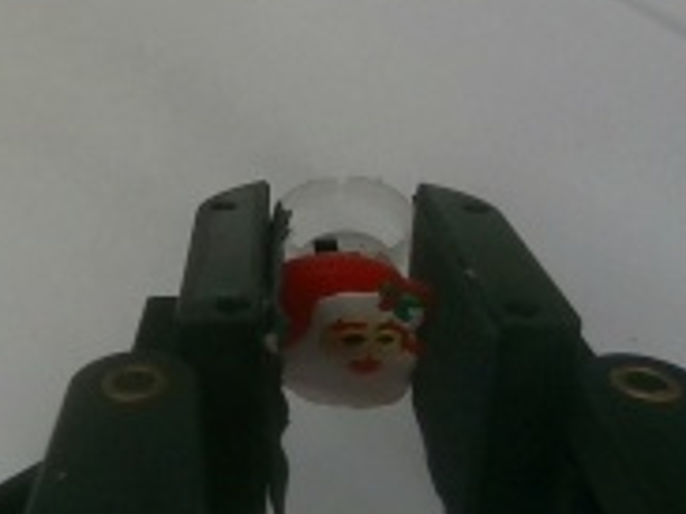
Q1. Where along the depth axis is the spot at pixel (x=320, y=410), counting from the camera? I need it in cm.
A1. In this image, the depth of the spot at pixel (x=320, y=410) is roughly 16.8cm.

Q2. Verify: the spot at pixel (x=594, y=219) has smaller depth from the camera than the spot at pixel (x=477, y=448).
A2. No.

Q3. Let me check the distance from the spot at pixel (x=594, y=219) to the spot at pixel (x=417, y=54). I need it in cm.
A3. The distance of the spot at pixel (x=594, y=219) from the spot at pixel (x=417, y=54) is about 5.8cm.

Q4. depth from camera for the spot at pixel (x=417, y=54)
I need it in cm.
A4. Looking through the camera, the spot at pixel (x=417, y=54) is about 20.4cm away.

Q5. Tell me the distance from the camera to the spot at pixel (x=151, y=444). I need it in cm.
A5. The depth at the spot at pixel (x=151, y=444) is 6.3cm.

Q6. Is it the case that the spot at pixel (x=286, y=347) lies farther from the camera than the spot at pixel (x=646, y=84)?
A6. No.

